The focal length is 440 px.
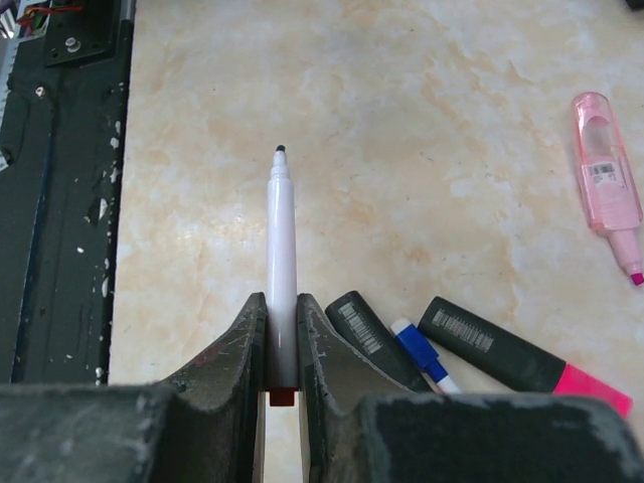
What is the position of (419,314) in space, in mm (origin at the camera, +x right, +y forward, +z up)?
(58, 263, -44)

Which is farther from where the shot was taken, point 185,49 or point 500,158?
point 185,49

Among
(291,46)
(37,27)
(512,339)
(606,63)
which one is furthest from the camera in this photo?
(37,27)

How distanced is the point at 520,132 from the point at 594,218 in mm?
77

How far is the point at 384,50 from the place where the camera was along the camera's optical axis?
348 mm

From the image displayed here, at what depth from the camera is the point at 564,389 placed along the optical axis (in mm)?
223

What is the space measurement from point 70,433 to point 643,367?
284 millimetres

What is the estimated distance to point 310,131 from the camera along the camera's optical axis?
1.074 ft

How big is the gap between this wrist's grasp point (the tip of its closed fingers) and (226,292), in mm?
147

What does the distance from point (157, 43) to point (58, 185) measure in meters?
0.159

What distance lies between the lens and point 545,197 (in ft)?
0.925

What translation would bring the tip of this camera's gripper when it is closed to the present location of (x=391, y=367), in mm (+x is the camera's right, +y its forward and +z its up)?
(50, 90, -47)

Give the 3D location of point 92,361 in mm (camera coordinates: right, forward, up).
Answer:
(-152, 276, -79)

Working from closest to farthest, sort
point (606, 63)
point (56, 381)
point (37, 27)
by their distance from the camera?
point (56, 381) → point (606, 63) → point (37, 27)

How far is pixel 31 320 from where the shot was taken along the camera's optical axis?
0.957ft

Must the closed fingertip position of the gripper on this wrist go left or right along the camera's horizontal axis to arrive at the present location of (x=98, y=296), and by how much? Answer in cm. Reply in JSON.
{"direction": "left", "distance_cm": 14.4}

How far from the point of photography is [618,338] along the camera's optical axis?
0.802ft

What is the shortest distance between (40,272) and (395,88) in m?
0.297

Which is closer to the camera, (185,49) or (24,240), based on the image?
(24,240)

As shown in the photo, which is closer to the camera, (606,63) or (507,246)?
(507,246)

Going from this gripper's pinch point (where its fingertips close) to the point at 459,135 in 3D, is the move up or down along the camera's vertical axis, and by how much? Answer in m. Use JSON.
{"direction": "up", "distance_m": 0.095}

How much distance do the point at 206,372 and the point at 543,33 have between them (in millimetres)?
362

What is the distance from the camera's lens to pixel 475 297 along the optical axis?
263mm

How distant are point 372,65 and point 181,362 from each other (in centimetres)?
26.1

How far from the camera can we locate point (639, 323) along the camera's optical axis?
246mm

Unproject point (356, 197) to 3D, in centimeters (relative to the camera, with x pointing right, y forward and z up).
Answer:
(2.3, 30.0, 3.0)

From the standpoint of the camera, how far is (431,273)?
273mm
